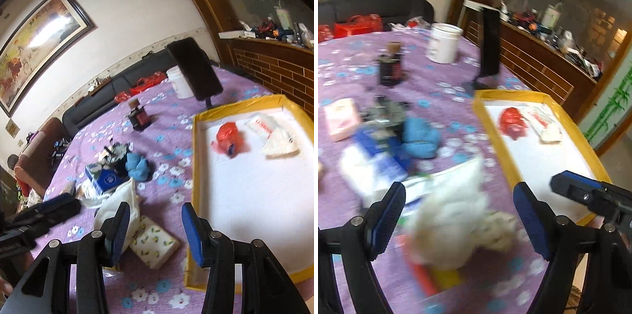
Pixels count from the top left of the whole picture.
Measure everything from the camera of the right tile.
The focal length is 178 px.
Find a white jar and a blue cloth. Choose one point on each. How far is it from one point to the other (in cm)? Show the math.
White jar: pixel (443, 44), depth ~ 43.9 cm
Blue cloth: pixel (419, 139), depth ~ 24.7 cm
Offset across the image ~ 25.8 cm
Depth offset = 43.9 - 24.7 = 19.2 cm
Straight-line distance = sqrt(offset across the image**2 + depth offset**2) = sqrt(25.8**2 + 19.2**2) = 32.2 cm
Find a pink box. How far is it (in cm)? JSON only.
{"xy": [341, 118], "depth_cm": 23.9}
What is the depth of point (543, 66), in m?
0.93
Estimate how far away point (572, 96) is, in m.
0.88
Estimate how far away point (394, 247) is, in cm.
17.0
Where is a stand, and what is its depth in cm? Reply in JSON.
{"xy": [489, 46], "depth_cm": 35.3}
